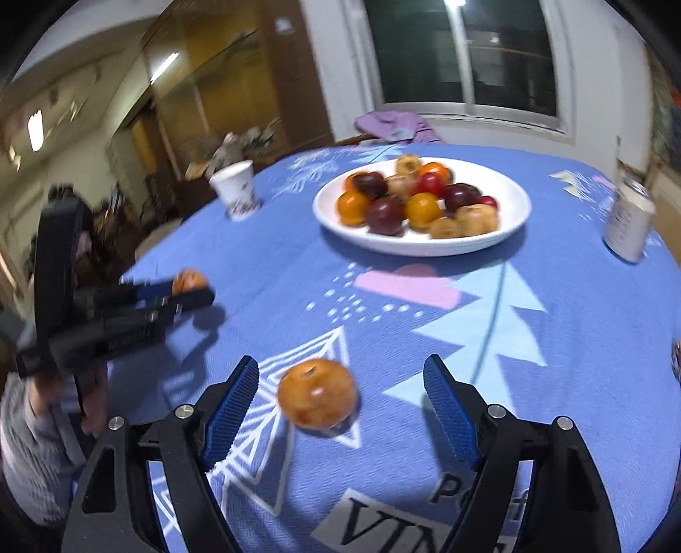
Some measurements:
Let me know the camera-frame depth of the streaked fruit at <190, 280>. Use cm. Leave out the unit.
19.6
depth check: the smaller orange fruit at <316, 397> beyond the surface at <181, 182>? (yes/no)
No.
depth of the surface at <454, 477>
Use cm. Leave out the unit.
10.3
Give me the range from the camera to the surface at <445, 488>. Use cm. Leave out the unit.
9.9
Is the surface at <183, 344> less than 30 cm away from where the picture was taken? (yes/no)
Yes.
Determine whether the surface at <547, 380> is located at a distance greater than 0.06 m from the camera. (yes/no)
Yes.
